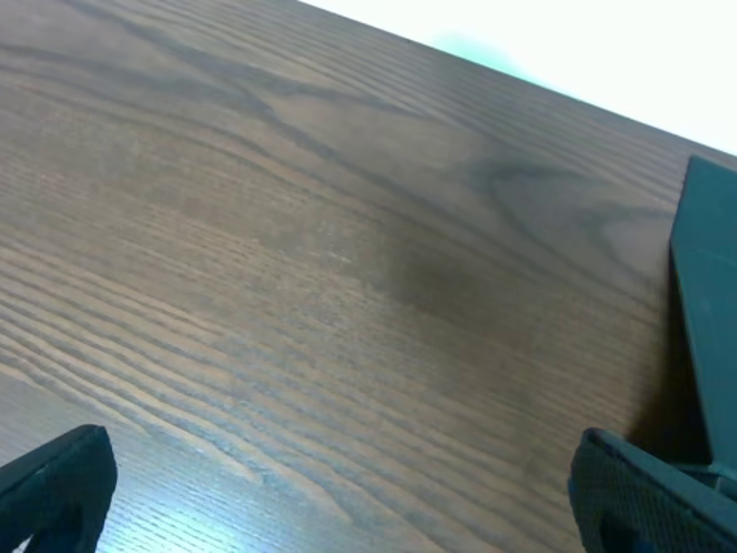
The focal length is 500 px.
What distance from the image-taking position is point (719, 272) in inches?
14.27

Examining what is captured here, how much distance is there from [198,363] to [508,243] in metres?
0.23

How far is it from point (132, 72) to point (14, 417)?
0.27 metres

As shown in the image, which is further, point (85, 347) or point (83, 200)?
point (83, 200)

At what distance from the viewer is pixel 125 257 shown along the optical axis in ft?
1.11

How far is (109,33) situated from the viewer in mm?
389

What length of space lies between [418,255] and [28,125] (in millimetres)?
309

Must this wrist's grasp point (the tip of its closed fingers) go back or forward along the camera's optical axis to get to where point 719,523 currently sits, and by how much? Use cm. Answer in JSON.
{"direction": "back", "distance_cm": 3.1}

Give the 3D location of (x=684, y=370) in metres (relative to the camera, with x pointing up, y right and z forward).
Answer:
(-0.064, 0.214, 0.350)

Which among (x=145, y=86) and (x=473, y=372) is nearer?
(x=473, y=372)

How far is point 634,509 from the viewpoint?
0.08 metres

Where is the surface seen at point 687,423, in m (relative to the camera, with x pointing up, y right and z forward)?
(-0.097, 0.210, 0.340)

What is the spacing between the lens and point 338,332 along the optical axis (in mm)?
336

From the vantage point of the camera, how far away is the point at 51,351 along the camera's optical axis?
31.5 cm

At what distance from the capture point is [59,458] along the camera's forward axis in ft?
0.25

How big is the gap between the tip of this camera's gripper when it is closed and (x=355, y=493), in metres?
0.24

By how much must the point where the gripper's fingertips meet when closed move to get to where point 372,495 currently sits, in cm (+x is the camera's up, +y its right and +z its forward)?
(-10.2, 0.9, 21.4)

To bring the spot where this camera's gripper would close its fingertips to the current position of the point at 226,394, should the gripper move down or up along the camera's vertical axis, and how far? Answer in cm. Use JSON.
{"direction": "down", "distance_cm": 4.2}

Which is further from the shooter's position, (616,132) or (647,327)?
(616,132)

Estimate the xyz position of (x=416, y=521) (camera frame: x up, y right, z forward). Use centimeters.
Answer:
(-15.0, 2.9, 30.7)

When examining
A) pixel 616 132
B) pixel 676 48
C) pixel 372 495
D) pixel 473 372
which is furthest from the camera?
pixel 616 132

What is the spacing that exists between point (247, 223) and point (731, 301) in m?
0.33

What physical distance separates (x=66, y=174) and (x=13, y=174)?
3.9cm

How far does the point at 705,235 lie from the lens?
1.248 ft

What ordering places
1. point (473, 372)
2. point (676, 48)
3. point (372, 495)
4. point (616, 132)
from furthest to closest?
point (616, 132), point (676, 48), point (473, 372), point (372, 495)

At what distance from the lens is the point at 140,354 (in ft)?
1.05

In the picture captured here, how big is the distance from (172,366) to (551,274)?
0.27m
